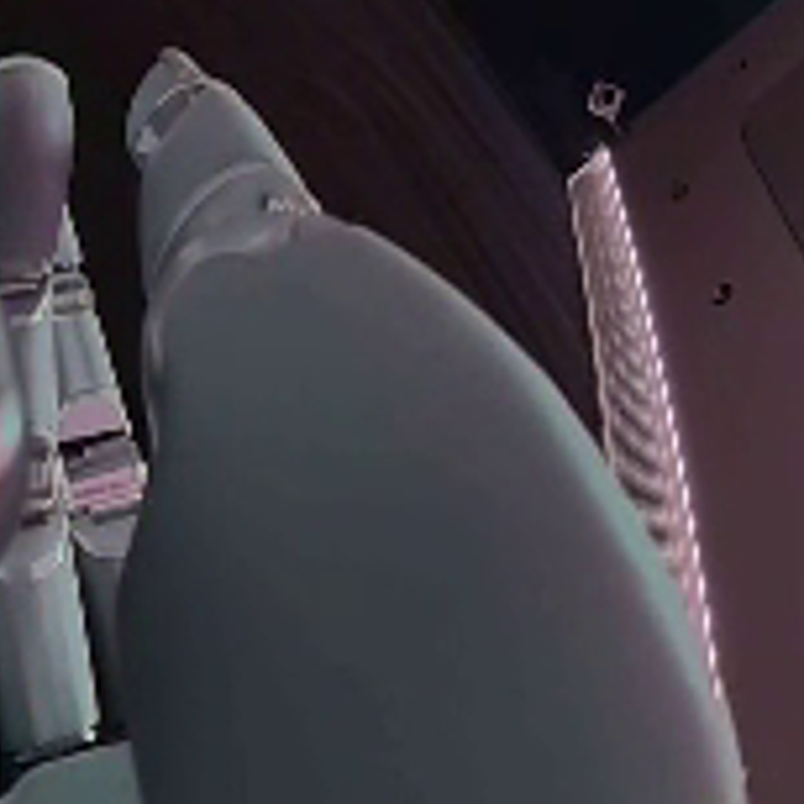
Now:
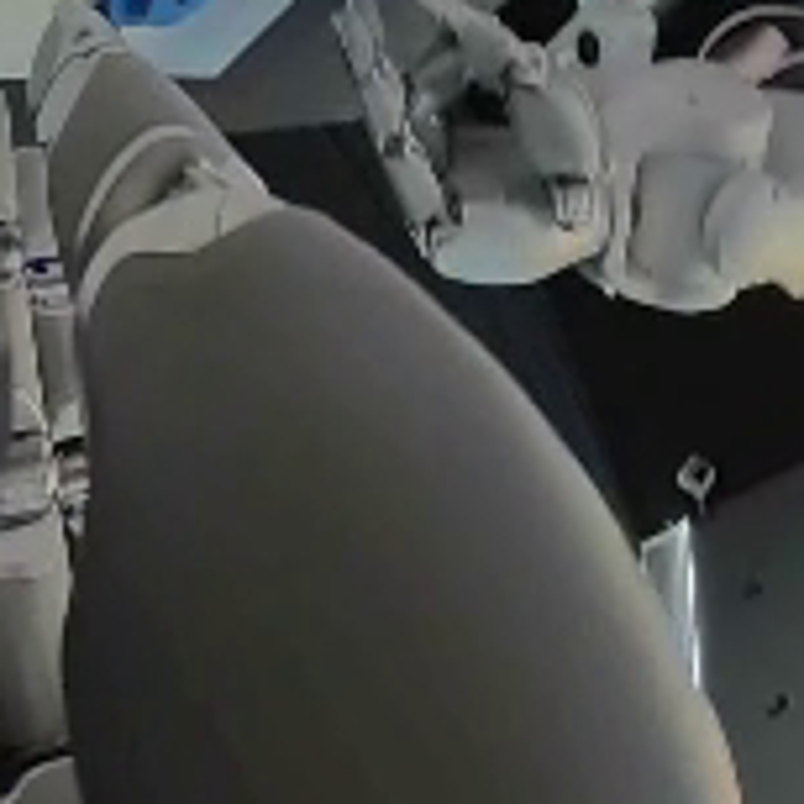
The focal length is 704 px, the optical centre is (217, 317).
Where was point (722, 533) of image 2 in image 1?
[639, 145]
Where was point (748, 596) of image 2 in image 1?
[676, 198]
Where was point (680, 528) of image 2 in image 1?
[599, 157]
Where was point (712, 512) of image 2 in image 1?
[626, 130]
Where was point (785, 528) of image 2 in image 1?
[700, 125]
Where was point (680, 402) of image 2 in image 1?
[570, 28]
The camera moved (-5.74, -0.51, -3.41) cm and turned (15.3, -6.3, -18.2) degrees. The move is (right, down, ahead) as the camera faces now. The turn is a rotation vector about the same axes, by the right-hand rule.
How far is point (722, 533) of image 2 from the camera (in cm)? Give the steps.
Same point in image 1: (639, 145)
Lens distortion: too large to triangulate
Depth ≈ 245.5 cm
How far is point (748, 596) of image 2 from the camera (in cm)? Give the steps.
Same point in image 1: (676, 198)
Lens distortion: too large to triangulate
Depth ≈ 210.2 cm
